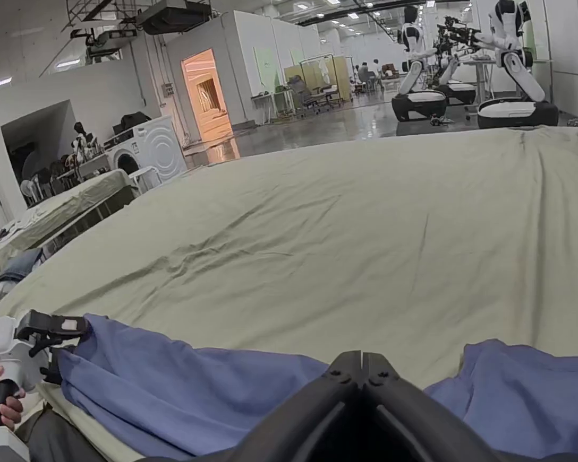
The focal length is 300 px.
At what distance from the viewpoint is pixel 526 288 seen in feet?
0.835

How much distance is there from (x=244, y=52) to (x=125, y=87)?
330.2 cm

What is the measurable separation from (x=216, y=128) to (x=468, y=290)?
8697 millimetres

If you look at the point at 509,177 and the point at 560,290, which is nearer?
the point at 560,290

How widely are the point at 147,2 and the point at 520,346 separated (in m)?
9.292

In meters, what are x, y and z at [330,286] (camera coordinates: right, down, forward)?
(0.051, 0.071, 0.380)

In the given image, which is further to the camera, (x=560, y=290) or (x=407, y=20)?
(x=407, y=20)

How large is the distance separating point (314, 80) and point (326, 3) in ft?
8.082

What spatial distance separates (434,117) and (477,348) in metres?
3.697

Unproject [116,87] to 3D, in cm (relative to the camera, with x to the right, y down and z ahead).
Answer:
(-470.6, -359.9, 666.0)

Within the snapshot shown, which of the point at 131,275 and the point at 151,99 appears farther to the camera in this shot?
the point at 151,99

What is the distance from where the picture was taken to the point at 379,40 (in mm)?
6659

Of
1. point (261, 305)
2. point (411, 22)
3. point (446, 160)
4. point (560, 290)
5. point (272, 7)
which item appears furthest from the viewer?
point (272, 7)

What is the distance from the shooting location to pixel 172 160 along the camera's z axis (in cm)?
309.9

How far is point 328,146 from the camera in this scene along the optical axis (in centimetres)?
113.8

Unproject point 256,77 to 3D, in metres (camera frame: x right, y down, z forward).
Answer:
(-0.986, -3.944, 7.270)

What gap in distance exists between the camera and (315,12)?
707.4 centimetres

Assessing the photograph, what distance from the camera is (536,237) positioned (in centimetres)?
31.5

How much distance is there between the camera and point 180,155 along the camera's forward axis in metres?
3.207

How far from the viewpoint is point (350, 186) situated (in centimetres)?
67.4

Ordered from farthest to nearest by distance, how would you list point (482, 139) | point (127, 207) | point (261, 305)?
1. point (127, 207)
2. point (482, 139)
3. point (261, 305)

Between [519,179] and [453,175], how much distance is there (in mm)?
148

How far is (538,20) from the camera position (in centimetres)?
241.6
